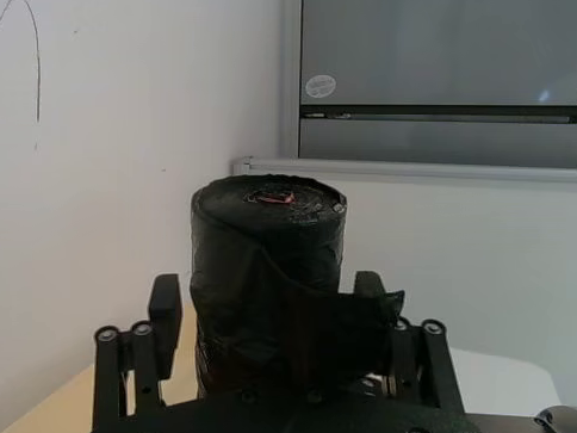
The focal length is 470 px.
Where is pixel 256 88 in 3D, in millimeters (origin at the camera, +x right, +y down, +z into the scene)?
(-63, -251, 943)

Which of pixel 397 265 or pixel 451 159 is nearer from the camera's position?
pixel 397 265

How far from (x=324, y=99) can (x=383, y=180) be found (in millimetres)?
395

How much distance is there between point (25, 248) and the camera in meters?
0.433

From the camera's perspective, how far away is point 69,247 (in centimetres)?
48.9

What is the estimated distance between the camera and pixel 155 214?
64.3cm

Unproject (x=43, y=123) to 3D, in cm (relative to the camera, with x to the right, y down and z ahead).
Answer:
(-23.8, -9.0, 44.8)

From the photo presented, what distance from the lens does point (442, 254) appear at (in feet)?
2.565

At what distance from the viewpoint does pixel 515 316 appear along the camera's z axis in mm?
769

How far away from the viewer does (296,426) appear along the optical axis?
0.103 m

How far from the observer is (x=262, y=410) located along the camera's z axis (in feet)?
0.351

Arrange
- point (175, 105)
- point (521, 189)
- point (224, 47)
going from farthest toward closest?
point (224, 47), point (521, 189), point (175, 105)

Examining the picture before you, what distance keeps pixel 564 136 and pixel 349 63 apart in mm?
477

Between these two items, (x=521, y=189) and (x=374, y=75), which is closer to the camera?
(x=521, y=189)

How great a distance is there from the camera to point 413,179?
76.6 centimetres

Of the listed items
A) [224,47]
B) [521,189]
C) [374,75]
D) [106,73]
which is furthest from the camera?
[374,75]

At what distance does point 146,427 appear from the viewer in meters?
0.100

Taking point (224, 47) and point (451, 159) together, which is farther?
point (451, 159)

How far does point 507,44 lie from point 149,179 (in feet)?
2.642

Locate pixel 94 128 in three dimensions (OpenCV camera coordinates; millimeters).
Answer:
(-215, -98, 516)

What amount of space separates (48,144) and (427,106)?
32.88 inches

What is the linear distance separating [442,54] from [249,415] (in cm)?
106.7

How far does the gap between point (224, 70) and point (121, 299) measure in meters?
0.433
